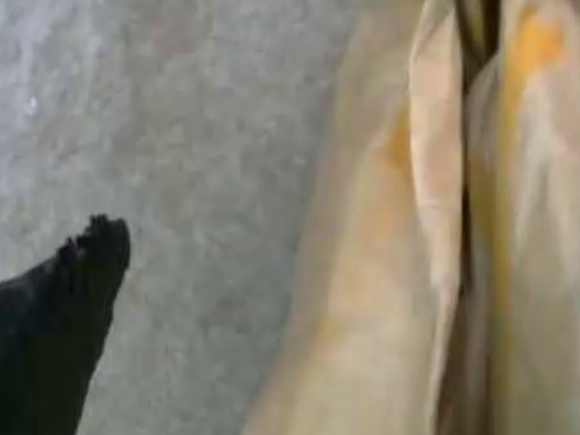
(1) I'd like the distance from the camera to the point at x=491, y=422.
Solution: Around 14.2 centimeters.
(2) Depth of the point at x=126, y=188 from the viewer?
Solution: 23.8 centimeters, roughly.
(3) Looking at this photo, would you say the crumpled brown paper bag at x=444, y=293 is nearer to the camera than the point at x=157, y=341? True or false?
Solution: true
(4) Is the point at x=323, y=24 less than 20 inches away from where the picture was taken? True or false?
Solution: true
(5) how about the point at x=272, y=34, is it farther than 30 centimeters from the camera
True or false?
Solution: false
